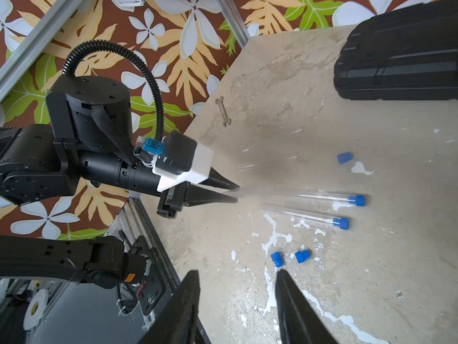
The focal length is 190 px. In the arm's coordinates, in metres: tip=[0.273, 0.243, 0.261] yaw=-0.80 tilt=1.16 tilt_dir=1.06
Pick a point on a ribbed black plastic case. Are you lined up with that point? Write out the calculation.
Ribbed black plastic case: at (423, 68)
Spot straight below the gripper: (332, 304)
Gap right in the image ≈ 0.201 m
Gap up in the image ≈ 0.258 m
Image right, in the arm's axes = (cos(yaw), sin(yaw)) = (cos(-0.80), sin(-0.80)) = (0.697, -0.717)
Image up, in the arm's axes = (-sin(yaw), cos(yaw)) = (0.717, 0.697)
Move = gap right × image right + gap up × image up = 0.201 × (0.697, -0.717) + 0.258 × (0.717, 0.697) = (0.325, 0.036) m
Goal = tip + move = (0.273, 0.243) + (0.325, 0.036) = (0.598, 0.279) m
Distance to move = √(0.325² + 0.036²) = 0.327 m
Lined up (within 0.02 m)? 0.327 ≥ 0.02, so no
